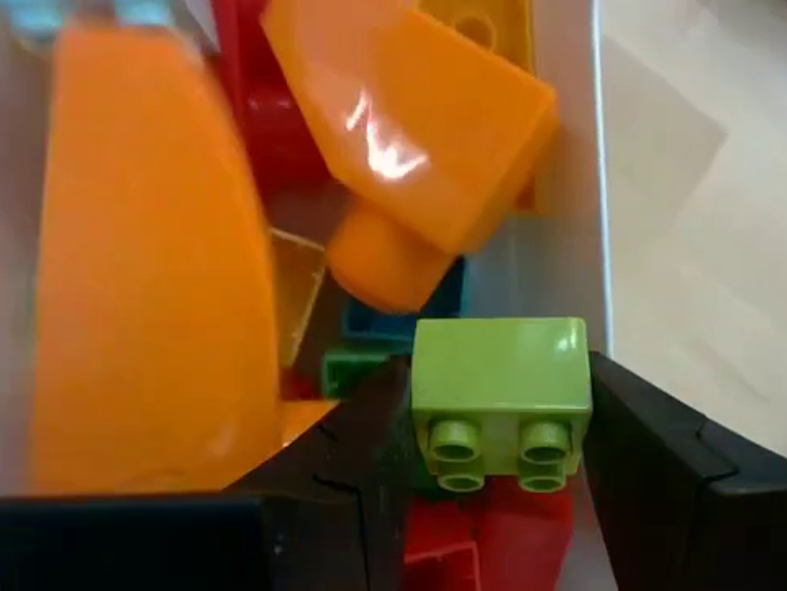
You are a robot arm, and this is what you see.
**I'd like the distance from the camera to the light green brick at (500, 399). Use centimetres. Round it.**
Somewhere near 9 centimetres.

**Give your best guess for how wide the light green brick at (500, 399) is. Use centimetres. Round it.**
It measures about 3 centimetres.

